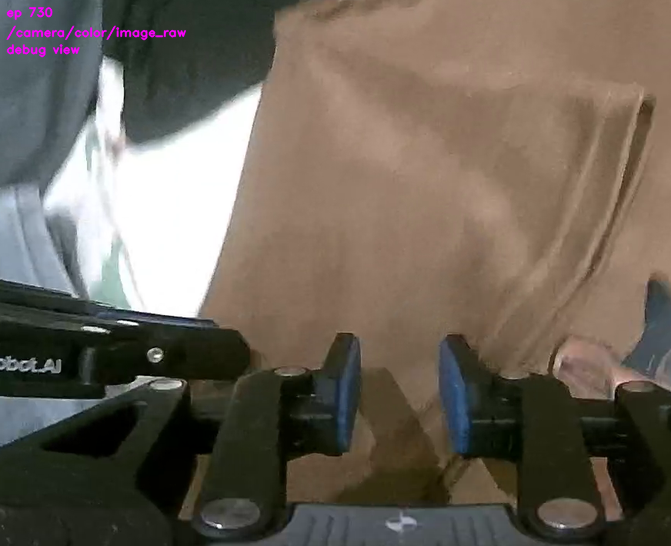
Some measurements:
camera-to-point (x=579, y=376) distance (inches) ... 5.4
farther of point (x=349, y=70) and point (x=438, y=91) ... point (x=349, y=70)
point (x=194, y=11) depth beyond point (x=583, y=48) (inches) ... 6.8
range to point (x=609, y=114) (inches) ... 6.5
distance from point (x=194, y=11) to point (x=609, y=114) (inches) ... 11.6
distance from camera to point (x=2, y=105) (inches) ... 18.3
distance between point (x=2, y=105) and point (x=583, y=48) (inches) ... 19.9
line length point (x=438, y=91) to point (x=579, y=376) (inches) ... 5.0
